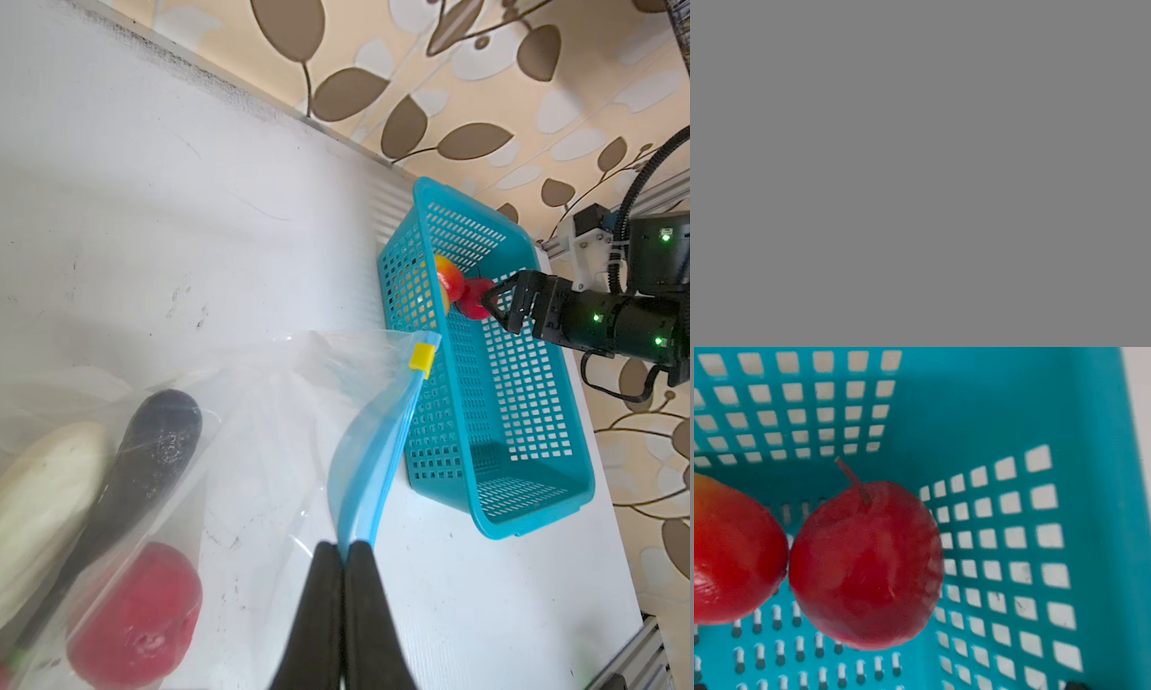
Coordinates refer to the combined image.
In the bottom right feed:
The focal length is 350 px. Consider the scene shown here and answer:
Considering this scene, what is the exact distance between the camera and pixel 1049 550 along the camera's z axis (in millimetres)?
101

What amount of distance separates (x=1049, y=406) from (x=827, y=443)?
3.56 inches

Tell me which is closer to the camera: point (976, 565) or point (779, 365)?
point (779, 365)

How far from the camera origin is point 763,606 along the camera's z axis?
16.0 cm

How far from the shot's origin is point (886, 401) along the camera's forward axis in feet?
0.413

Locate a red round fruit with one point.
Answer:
[864,564]

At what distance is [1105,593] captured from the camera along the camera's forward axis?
8.6 centimetres

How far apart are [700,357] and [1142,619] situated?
0.403 ft

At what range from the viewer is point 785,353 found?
92 mm

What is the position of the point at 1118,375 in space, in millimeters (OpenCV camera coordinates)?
(44, -31, 83)

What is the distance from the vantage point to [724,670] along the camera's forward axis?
153mm

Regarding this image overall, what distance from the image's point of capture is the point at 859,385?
11.4cm

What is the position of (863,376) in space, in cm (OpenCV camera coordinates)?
(-1.9, -4.3, 11.0)

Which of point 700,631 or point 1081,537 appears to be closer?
point 1081,537

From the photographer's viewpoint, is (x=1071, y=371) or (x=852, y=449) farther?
(x=852, y=449)

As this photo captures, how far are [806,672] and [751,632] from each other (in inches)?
1.24

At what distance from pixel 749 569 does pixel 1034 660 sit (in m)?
0.101

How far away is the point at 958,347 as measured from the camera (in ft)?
0.329
